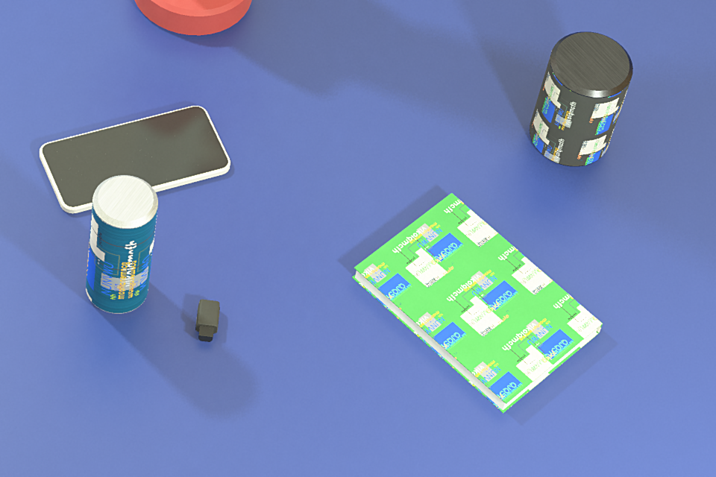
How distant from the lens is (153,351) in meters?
2.22

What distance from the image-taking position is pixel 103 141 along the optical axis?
2328mm

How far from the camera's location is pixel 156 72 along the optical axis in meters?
2.39

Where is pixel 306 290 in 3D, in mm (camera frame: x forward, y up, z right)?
(2275, -45, -45)

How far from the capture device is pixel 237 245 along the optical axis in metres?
2.29

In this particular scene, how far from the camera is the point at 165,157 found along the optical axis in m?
2.33

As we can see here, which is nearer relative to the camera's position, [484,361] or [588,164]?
[484,361]

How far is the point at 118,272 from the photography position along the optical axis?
218.1 centimetres

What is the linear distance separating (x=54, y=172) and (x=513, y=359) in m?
0.43

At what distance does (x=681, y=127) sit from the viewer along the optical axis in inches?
95.76

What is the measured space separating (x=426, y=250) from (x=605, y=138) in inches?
7.96

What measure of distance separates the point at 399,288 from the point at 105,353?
10.20 inches

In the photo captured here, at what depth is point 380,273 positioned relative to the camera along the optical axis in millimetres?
2276

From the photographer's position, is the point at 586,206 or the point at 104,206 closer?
the point at 104,206

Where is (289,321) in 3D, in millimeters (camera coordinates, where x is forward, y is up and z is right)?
(2254, -71, -58)

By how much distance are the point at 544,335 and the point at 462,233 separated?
121mm
